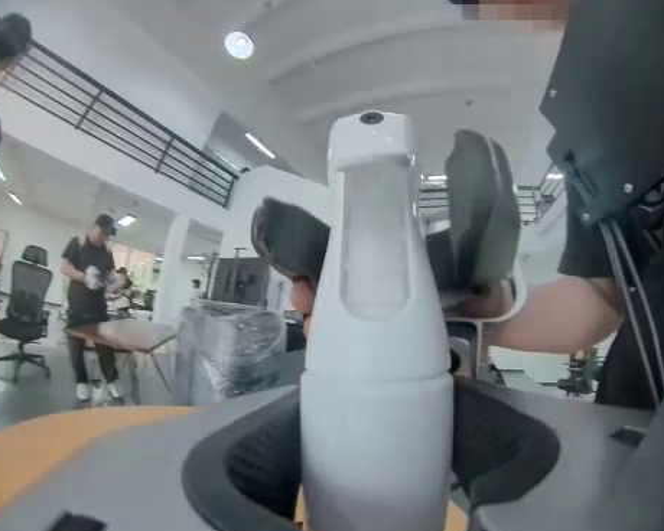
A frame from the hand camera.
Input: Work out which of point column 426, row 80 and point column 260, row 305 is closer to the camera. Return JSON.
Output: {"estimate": "point column 260, row 305"}
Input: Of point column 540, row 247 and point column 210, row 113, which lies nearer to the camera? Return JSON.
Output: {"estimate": "point column 540, row 247"}
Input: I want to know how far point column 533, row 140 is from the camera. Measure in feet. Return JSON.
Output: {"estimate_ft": 14.4}
